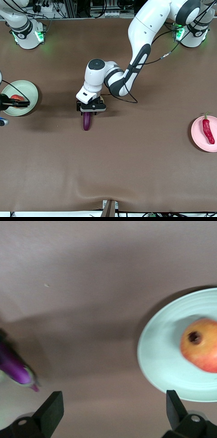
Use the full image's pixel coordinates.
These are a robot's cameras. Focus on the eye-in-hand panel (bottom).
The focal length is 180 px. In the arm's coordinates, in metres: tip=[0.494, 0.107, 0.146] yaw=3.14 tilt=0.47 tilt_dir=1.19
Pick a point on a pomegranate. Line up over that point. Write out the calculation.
Pomegranate: at (210, 345)
Where the gripper would land: (135, 317)
Error right in the picture ≈ 0.104 m
Error up in the picture ≈ 0.003 m
Picture right, in the arm's axes = (cos(yaw), sin(yaw)) = (cos(3.14), sin(3.14)) = (-1.000, 0.002)
Picture up, in the arm's axes = (-sin(yaw), cos(yaw)) = (-0.002, -1.000)
Move = error right × picture right + error up × picture up = 0.104 × (-1.000, 0.002) + 0.003 × (-0.002, -1.000) = (-0.104, -0.003) m
New position = tip + move = (0.494, 0.107) + (-0.104, -0.003) = (0.390, 0.104) m
Distance to move = √((-0.104)² + (-0.003)²) = 0.104 m
Lined up already (within 0.02 m)? 0.104 ≥ 0.02, so no
